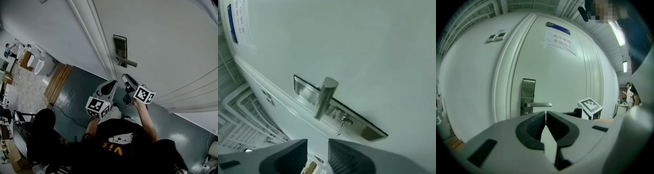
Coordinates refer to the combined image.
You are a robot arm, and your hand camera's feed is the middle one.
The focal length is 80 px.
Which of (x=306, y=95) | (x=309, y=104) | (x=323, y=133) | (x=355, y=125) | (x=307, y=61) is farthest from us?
(x=323, y=133)

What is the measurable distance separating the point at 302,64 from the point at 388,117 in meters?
0.246

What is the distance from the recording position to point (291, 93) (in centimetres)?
30.9

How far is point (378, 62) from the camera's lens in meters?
0.119

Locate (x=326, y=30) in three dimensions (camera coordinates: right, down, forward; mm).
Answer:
(2, -99, 130)

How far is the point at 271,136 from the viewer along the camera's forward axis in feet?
6.900

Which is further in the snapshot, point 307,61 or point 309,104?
point 309,104

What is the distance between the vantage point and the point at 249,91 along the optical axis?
3.211 ft

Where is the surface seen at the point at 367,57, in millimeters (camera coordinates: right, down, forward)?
(66, -50, 124)

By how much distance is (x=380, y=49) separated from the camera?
0.357 feet

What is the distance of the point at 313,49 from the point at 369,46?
104 millimetres

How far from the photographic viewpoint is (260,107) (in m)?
1.408

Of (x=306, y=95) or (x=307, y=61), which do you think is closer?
(x=307, y=61)

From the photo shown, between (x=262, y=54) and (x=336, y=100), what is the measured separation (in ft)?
1.090

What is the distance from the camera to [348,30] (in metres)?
0.116

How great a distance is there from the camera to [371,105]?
0.164 meters
